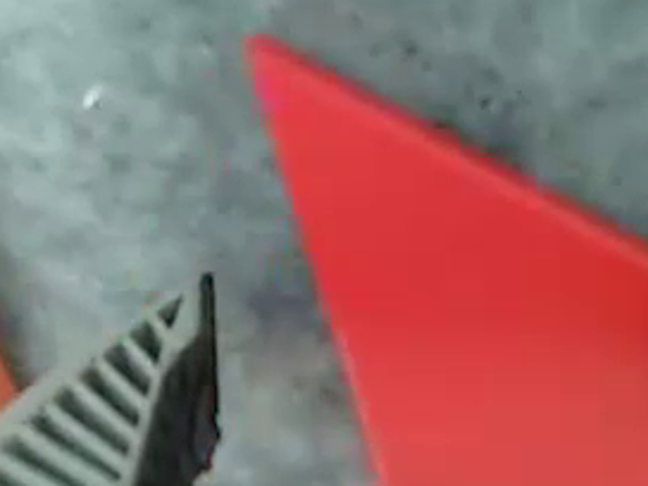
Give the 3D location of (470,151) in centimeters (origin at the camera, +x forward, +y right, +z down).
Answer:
(11.5, 1.6, -1.0)

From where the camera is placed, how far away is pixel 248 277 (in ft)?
0.400

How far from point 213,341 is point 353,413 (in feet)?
0.078

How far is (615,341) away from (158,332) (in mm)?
49

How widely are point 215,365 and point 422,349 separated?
0.022 m

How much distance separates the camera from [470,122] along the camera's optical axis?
11.6cm

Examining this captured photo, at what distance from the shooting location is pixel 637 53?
0.114m

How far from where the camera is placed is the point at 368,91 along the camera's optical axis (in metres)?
0.114

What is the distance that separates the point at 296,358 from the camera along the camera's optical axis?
0.126 m

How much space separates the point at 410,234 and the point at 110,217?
0.033 metres

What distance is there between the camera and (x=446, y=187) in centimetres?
11.1

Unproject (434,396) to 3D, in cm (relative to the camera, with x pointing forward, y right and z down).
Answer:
(11.9, 1.2, 1.7)

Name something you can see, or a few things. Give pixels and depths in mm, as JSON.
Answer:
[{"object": "red triangle", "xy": [499, 344], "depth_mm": 117}]

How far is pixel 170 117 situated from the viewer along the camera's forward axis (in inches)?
4.50

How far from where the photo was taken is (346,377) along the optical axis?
0.419ft
